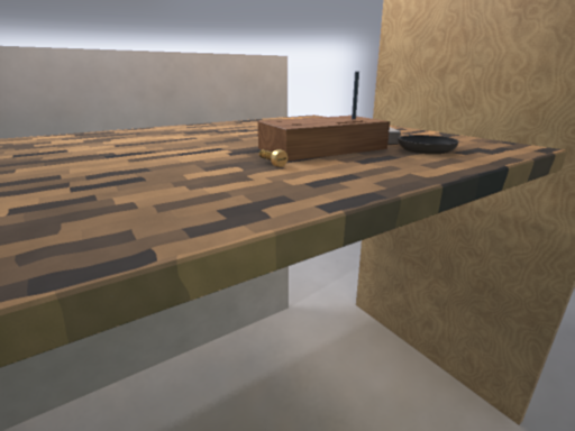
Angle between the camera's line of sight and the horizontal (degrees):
23°
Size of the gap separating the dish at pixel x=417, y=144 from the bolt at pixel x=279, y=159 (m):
0.171m
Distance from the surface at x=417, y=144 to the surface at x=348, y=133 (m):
0.089m
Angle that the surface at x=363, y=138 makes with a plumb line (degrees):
0°
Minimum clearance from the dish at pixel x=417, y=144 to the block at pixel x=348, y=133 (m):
0.014m
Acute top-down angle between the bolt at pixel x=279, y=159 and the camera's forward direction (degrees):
40°
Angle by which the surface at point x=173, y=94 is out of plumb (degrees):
0°
